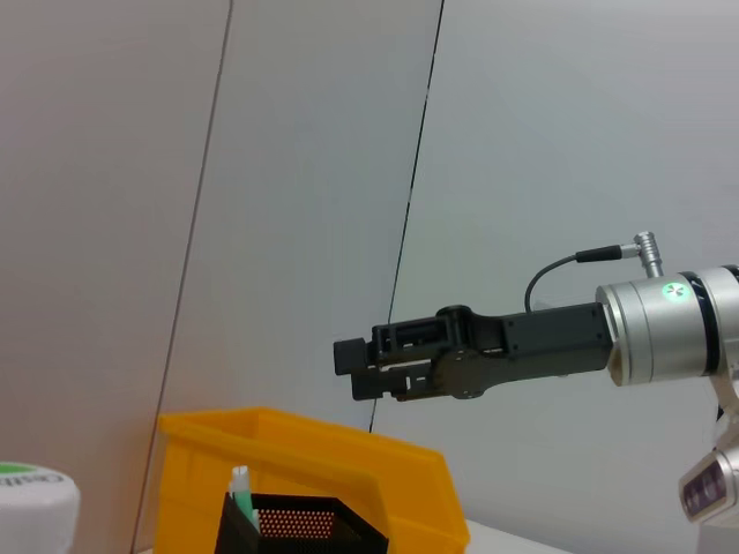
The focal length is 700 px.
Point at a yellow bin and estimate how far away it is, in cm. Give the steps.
Position in the image: (394, 481)
Edges: (162, 481), (452, 481)
Span in the image = 452 - 162 = 290 px
True span ≈ 22.8 cm
Distance from the camera = focal length · true span / span in the image = 700 · 22.8 / 290 = 55.0 cm
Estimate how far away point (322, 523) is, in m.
0.431
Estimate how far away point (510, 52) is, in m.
0.932
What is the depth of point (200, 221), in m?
0.597
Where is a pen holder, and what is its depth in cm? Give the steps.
Position in the image: (296, 524)
Edges: (221, 523), (368, 523)
Span in the image = 368 - 221 = 147 px
True span ≈ 8.2 cm
Distance from the camera = focal length · true span / span in the image = 700 · 8.2 / 147 = 39.0 cm
